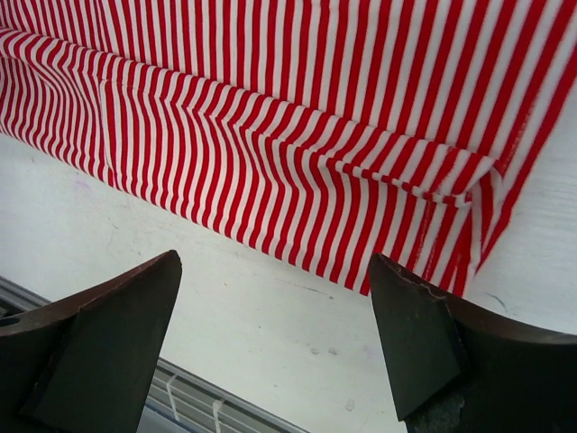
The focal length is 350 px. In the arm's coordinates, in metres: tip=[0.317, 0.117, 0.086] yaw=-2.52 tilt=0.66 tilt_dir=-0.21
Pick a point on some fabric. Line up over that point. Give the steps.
Fabric: at (329, 133)
Going straight down, the gripper lands at: (334, 207)
Offset right in the picture: about -0.002 m
Offset up in the picture: about 0.043 m
Picture right, in the arm's axes = (cos(yaw), sin(yaw)) = (cos(-2.52), sin(-2.52)) = (-0.813, -0.582)
Picture up, in the arm's axes = (-sin(yaw), cos(yaw)) = (0.582, -0.813)
Move = offset right * picture right + offset up * picture up = -0.002 * (-0.813, -0.582) + 0.043 * (0.582, -0.813) = (0.027, -0.034) m
Target = tip + move = (0.317, 0.117) + (0.027, -0.034) = (0.344, 0.083) m
Length of the move = sqrt(0.027^2 + (-0.034)^2) = 0.043 m
Already lined up (within 0.02 m)? 0.043 >= 0.02, so no
